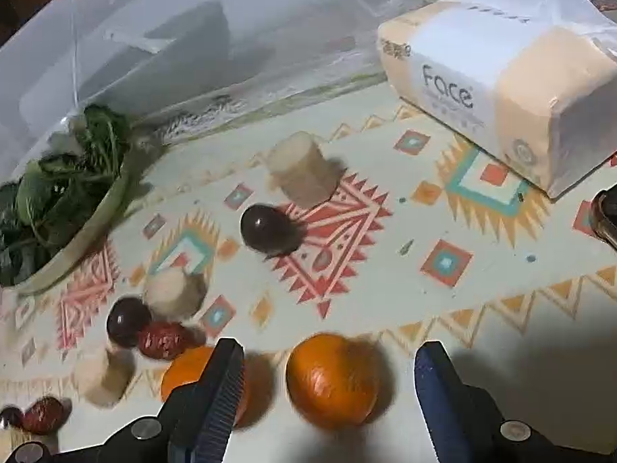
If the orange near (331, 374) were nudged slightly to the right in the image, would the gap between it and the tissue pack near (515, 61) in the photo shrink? yes
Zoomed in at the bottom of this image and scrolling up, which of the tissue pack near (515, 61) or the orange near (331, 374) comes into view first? the orange
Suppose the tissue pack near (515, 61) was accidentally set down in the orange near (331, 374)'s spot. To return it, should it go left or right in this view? right
